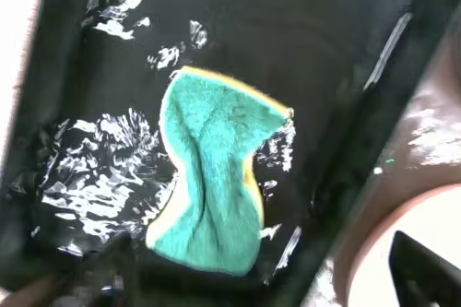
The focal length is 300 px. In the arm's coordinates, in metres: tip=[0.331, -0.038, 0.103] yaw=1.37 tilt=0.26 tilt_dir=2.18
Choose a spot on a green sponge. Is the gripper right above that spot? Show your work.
Green sponge: at (220, 117)
Going straight down, the gripper lands at: (236, 160)
Gap right in the image ~ -0.008 m
Gap up in the image ~ 0.025 m
Image right, in the arm's axes = (cos(yaw), sin(yaw)) = (cos(1.37), sin(1.37)) = (0.199, 0.980)
Image up, in the arm's axes = (-sin(yaw), cos(yaw)) = (-0.980, 0.199)
Move = gap right * image right + gap up * image up = -0.008 * (0.199, 0.980) + 0.025 * (-0.980, 0.199) = (-0.026, -0.003) m
Goal = tip + move = (0.331, -0.038) + (-0.026, -0.003) = (0.305, -0.041) m
Distance to move = sqrt((-0.026)**2 + (-0.003)**2) = 0.026 m
Lined up (within 0.02 m)? 0.026 >= 0.02, so no
